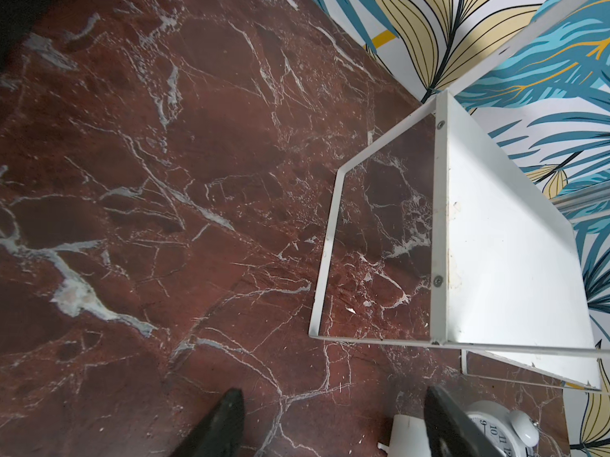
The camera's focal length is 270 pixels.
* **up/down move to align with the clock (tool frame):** down 0.25 meters
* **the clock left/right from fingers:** right 0.21 meters
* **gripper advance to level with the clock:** 0.13 meters
